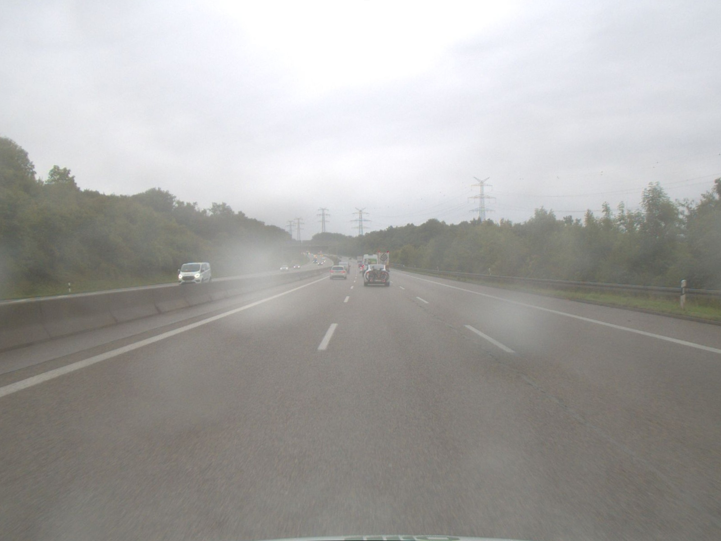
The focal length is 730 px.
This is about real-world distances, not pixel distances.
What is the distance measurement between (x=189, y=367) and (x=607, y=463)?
699cm

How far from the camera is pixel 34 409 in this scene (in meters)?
7.76

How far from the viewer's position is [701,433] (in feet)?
22.3

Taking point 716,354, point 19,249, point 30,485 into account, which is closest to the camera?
point 30,485

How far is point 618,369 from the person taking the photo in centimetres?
1106

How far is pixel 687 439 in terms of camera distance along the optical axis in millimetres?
6576

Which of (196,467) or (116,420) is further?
(116,420)

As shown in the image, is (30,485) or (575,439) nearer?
(30,485)

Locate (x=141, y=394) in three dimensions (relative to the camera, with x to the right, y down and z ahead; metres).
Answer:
(-2.62, 1.42, 8.73)

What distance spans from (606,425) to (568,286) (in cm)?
3683

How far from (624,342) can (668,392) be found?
6.38m

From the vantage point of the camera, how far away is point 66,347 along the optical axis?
1375 centimetres

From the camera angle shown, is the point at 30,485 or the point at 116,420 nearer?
the point at 30,485

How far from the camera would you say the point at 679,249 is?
38220 mm

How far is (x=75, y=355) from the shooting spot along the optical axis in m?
12.3

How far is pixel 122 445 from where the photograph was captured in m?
6.17

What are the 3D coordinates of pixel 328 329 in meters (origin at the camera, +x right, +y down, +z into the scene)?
(-0.77, 1.36, 17.67)

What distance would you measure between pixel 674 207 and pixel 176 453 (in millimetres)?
36328

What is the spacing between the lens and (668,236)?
37469 millimetres

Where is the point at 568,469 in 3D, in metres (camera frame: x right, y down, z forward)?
(1.60, 1.46, 5.61)

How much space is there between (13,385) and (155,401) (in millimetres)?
2386

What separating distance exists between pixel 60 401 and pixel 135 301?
1312cm

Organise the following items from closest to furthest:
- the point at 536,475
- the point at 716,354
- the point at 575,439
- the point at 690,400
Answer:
the point at 536,475 < the point at 575,439 < the point at 690,400 < the point at 716,354
